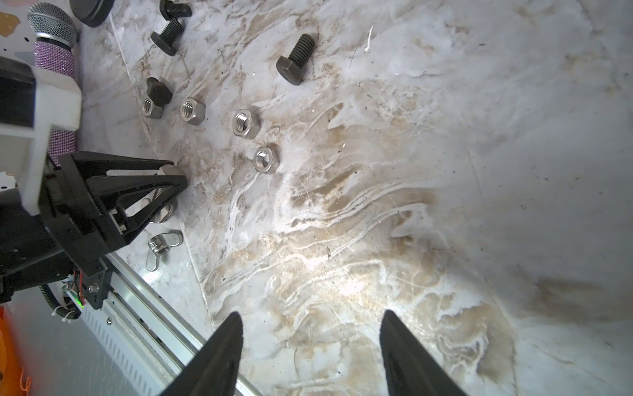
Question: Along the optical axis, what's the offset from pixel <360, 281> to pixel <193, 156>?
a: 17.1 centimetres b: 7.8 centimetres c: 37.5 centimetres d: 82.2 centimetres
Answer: b

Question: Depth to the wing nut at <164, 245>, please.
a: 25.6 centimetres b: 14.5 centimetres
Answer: a

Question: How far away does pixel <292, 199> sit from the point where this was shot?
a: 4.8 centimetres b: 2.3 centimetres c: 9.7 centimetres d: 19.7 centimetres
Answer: d

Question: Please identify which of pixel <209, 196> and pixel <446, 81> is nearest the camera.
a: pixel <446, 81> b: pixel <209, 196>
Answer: a

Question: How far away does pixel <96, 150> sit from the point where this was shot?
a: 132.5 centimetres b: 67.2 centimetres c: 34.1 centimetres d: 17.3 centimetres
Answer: c

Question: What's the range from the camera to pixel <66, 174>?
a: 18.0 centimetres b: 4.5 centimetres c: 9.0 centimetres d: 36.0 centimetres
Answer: a

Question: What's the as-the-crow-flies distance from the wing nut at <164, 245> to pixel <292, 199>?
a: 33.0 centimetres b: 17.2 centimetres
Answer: b

